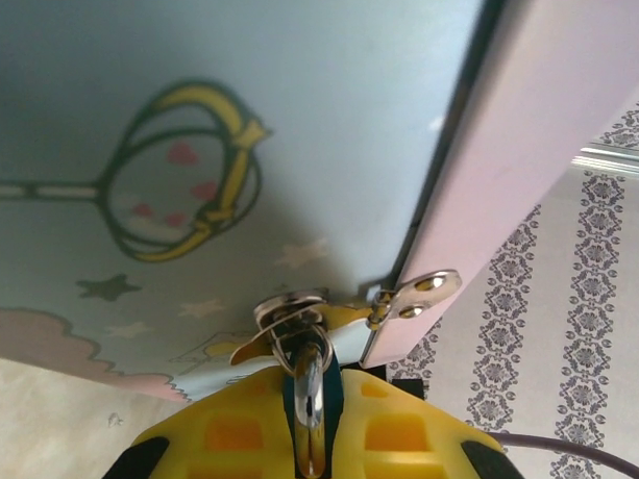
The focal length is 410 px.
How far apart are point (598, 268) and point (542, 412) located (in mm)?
264

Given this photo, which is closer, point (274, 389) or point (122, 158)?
point (122, 158)

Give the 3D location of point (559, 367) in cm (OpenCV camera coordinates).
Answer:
(39.0, 20.8, 66.5)

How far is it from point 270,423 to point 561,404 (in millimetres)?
739

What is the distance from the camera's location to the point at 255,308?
0.244 feet

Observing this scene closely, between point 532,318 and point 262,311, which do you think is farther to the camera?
point 532,318

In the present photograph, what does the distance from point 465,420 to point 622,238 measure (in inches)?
16.40

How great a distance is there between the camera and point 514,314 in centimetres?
69.5

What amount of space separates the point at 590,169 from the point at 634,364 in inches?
13.52

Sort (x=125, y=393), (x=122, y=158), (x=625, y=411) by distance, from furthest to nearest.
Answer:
(x=625, y=411)
(x=125, y=393)
(x=122, y=158)

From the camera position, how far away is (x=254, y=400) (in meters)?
0.074

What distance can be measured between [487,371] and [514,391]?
0.050 metres

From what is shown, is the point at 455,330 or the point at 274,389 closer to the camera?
the point at 274,389

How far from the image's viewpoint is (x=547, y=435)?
0.639 metres

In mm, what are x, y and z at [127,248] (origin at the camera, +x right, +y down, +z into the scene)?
(-25, 1, 52)

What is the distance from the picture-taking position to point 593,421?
0.638 m

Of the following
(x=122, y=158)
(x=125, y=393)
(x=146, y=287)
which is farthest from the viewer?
(x=125, y=393)

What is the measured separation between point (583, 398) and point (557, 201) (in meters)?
0.335

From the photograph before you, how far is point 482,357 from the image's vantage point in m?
0.680

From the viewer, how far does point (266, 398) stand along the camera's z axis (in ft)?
0.247

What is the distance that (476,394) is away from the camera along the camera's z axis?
0.665 metres

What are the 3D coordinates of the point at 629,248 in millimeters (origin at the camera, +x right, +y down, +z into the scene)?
(532, 15, 708)

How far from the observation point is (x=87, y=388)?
0.572ft
